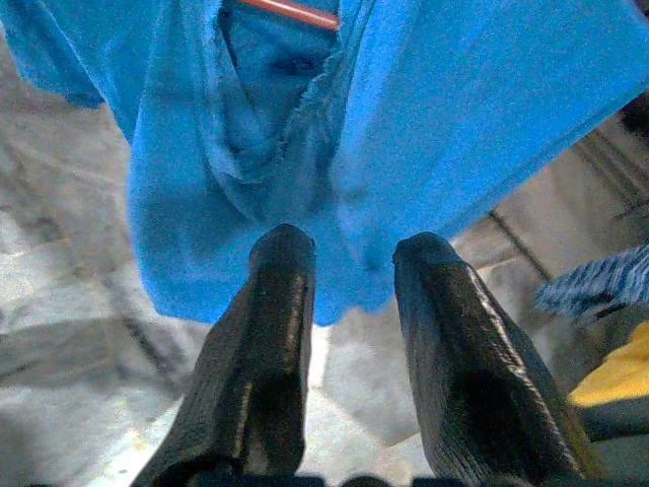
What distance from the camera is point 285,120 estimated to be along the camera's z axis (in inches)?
6.85

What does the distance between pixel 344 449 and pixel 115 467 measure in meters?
0.396

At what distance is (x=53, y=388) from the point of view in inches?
25.21

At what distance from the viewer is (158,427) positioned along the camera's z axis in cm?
67.3

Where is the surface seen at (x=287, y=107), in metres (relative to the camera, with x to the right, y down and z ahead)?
(-0.015, -0.055, 0.174)

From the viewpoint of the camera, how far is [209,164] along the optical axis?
191 millimetres

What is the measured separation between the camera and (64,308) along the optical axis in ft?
2.248

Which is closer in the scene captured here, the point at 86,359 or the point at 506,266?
the point at 86,359

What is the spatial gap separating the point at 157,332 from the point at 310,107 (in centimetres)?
66.1

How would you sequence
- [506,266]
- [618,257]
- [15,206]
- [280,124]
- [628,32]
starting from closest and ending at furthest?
1. [280,124]
2. [628,32]
3. [618,257]
4. [15,206]
5. [506,266]

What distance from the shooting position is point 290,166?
19.1 centimetres

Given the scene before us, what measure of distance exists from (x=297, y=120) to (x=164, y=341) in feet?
2.148

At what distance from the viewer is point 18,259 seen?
689 millimetres

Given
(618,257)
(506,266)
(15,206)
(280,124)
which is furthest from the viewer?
(506,266)

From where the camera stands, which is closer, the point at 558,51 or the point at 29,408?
the point at 558,51

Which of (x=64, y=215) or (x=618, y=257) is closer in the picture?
(x=618, y=257)

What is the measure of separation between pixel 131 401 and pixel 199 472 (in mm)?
710

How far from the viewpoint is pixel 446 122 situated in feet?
0.580

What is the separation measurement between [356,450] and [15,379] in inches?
23.26

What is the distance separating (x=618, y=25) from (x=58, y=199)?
2.743 ft

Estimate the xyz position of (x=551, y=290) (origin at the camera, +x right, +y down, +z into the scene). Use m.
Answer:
(0.388, 0.090, 0.696)

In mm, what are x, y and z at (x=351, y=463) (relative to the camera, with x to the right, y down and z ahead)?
(53, 429, 781)

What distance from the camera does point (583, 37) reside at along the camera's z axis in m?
0.217
